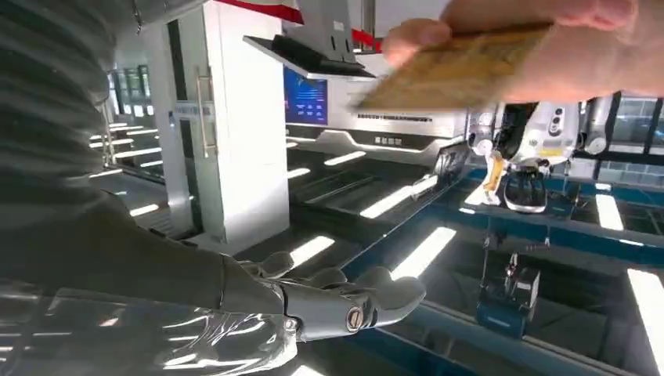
In this image, the depth of the point at x=362, y=75 is roughly 1.33 m.
